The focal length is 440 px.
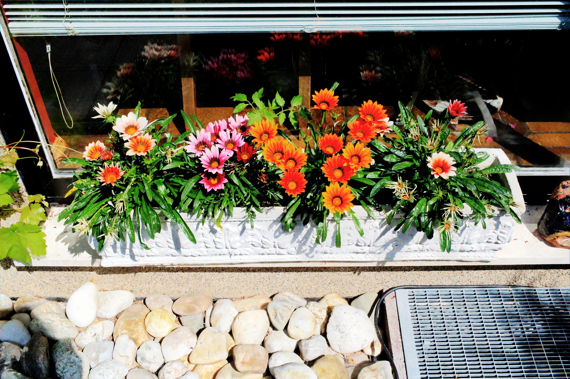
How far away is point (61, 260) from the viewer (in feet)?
8.57

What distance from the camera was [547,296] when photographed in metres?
2.67

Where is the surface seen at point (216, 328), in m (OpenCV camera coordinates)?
(-0.40, 0.81, 2.54)

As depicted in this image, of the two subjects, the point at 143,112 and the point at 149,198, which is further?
the point at 143,112

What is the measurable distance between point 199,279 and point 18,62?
160 cm

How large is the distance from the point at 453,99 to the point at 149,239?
6.66 feet

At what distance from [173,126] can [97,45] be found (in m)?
0.66

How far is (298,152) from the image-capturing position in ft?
6.61

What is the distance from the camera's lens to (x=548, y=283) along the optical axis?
276 centimetres

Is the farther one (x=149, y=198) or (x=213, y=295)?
(x=213, y=295)

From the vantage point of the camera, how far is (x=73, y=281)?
2713mm

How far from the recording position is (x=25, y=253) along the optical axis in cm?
240

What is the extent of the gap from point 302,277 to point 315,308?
0.22m

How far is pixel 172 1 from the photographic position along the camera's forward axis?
2.36 meters

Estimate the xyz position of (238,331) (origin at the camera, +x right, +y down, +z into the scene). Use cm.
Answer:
(-27, 80, 248)

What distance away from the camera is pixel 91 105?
8.89 ft

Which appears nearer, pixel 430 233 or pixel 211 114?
pixel 430 233

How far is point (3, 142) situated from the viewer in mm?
2570

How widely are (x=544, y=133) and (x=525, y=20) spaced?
2.67ft

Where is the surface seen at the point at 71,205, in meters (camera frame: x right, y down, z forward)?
(-1.11, 0.08, 2.28)

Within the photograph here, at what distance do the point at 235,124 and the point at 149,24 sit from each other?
805mm
